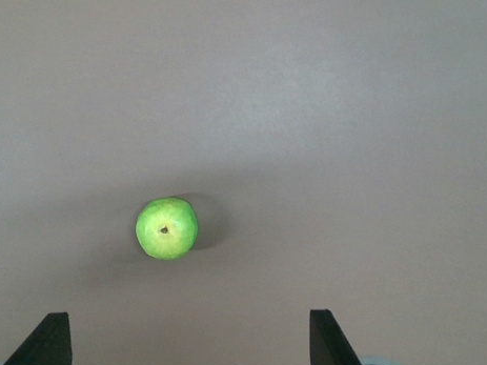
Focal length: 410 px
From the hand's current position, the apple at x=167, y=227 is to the left.
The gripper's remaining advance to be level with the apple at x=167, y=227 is 13 in.
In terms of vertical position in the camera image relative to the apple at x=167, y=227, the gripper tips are further down.
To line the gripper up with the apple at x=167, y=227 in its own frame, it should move 2 in left and 2 in down.
